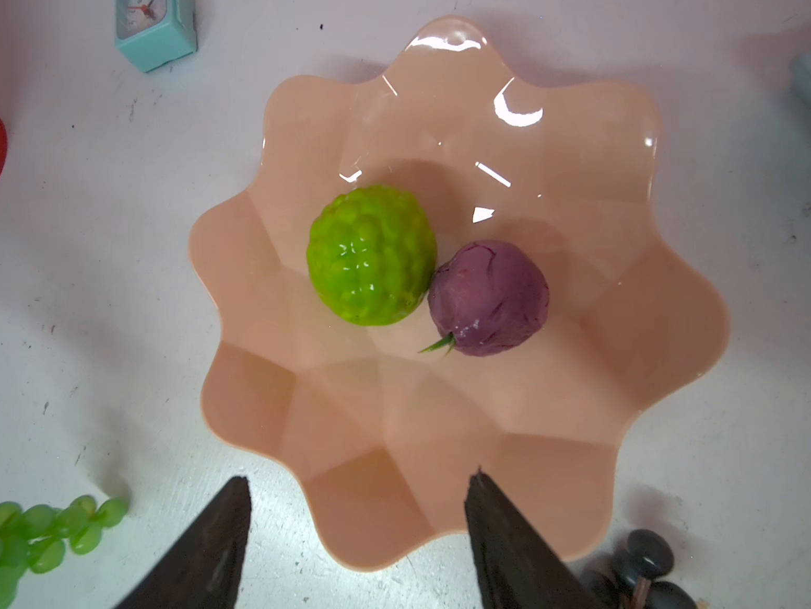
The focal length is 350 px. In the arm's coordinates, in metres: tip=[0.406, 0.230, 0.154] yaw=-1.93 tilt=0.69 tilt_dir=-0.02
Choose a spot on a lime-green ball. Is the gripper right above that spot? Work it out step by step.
Lime-green ball: at (373, 246)
Going straight down, the gripper lands at: (409, 422)
Offset right in the image ≈ -0.008 m
Offset up in the image ≈ 0.085 m
Image right, in the arm's axes = (cos(yaw), sin(yaw)) = (cos(-1.93), sin(-1.93)) = (-0.352, -0.936)
Image up, in the arm's axes = (-sin(yaw), cos(yaw)) = (0.936, -0.352)
Move = offset right × image right + offset up × image up = -0.008 × (-0.352, -0.936) + 0.085 × (0.936, -0.352) = (0.082, -0.022) m
New position = tip + move = (0.406, 0.230) + (0.082, -0.022) = (0.488, 0.208) m
Distance to move = √(0.082² + (-0.022)²) = 0.085 m
Lined up (within 0.02 m)? 0.085 ≥ 0.02, so no
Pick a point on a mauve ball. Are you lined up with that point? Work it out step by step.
Mauve ball: at (488, 298)
Going straight down, the gripper lands at: (409, 422)
Offset right in the image ≈ 0.044 m
Offset up in the image ≈ 0.059 m
Image right, in the arm's axes = (cos(yaw), sin(yaw)) = (cos(-1.93), sin(-1.93)) = (-0.352, -0.936)
Image up, in the arm's axes = (-sin(yaw), cos(yaw)) = (0.936, -0.352)
Move = offset right × image right + offset up × image up = 0.044 × (-0.352, -0.936) + 0.059 × (0.936, -0.352) = (0.040, -0.062) m
New position = tip + move = (0.406, 0.230) + (0.040, -0.062) = (0.446, 0.168) m
Distance to move = √(0.040² + (-0.062)²) = 0.074 m
Lined up (within 0.02 m)? 0.074 ≥ 0.02, so no
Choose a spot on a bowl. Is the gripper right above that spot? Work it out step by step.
Bowl: at (522, 163)
Going straight down, the gripper lands at: (409, 422)
Offset right in the image ≈ 0.069 m
Offset up in the image ≈ 0.134 m
Image right, in the arm's axes = (cos(yaw), sin(yaw)) = (cos(-1.93), sin(-1.93)) = (-0.352, -0.936)
Image up, in the arm's axes = (-sin(yaw), cos(yaw)) = (0.936, -0.352)
Move = offset right × image right + offset up × image up = 0.069 × (-0.352, -0.936) + 0.134 × (0.936, -0.352) = (0.101, -0.112) m
New position = tip + move = (0.406, 0.230) + (0.101, -0.112) = (0.507, 0.118) m
Distance to move = √(0.101² + (-0.112)²) = 0.151 m
Lined up (within 0.02 m)? 0.151 ≥ 0.02, so no
